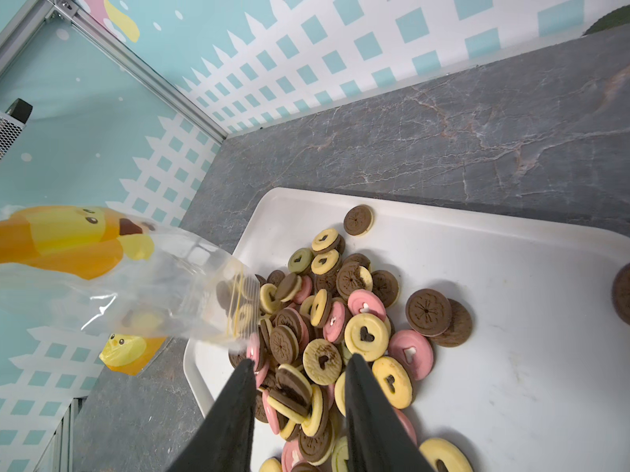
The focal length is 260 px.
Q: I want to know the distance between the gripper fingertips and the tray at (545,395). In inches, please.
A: 5.7
